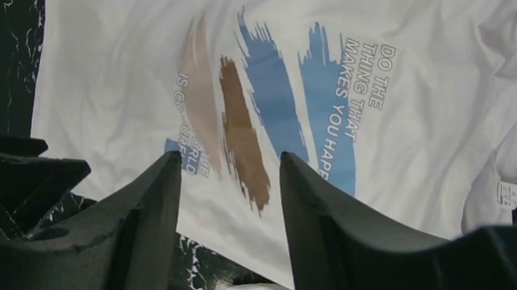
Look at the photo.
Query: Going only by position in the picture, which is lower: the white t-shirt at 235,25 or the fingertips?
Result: The fingertips
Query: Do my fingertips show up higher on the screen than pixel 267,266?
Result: Yes
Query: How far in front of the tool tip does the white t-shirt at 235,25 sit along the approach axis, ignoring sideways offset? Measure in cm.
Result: Roughly 25.9 centimetres
